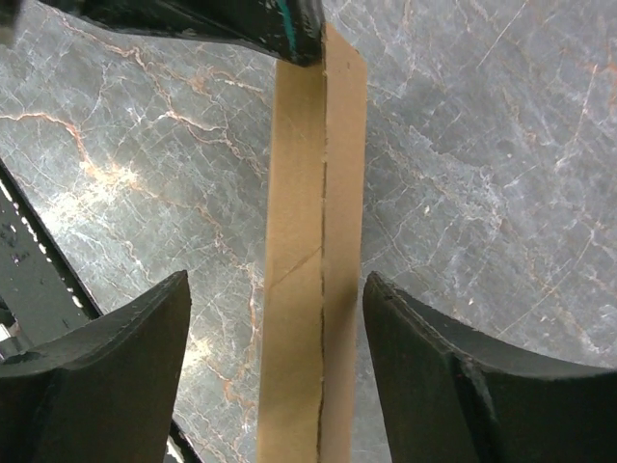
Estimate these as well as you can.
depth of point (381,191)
Depth: 11.6 inches.
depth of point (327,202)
Depth: 5.8 inches.
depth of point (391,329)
Depth: 4.4 inches.
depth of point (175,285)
Depth: 5.1 inches.
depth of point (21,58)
Depth: 10.2 inches.
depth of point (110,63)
Depth: 10.5 inches.
